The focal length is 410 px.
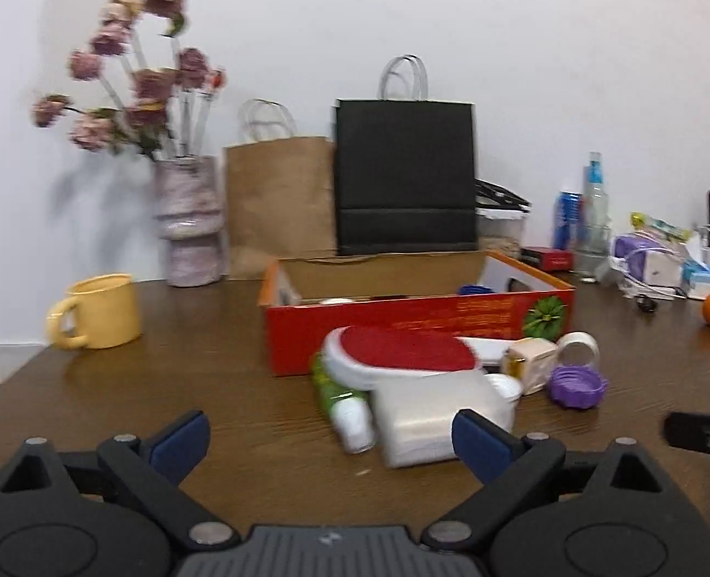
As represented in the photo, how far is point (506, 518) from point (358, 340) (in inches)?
9.60

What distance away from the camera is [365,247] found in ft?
2.363

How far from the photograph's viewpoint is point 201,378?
1.223 feet

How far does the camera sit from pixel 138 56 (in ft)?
2.197

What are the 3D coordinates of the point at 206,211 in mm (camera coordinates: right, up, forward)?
(-263, 141, 689)

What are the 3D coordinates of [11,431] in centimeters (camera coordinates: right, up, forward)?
(-31.2, -12.6, 25.5)

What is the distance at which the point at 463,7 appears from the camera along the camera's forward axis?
0.708 meters

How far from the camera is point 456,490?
22.5 cm

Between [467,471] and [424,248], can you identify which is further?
[424,248]

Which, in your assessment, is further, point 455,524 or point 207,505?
point 207,505

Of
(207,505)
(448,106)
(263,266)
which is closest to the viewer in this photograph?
(207,505)

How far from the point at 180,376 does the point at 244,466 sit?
0.166 metres

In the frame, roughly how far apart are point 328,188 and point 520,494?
27.41 inches

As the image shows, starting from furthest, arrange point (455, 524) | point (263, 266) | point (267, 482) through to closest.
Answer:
point (263, 266) → point (267, 482) → point (455, 524)

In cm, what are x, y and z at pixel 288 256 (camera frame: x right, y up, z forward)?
(-12.2, 5.9, 74.1)

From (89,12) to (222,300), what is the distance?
2.555 ft

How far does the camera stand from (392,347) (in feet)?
1.013

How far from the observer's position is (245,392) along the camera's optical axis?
350 mm

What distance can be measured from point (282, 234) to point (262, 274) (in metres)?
0.083

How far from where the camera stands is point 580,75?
2.488 feet

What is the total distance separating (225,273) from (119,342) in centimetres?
34.3

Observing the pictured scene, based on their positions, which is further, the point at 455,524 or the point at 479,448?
the point at 479,448

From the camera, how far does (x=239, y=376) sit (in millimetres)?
378
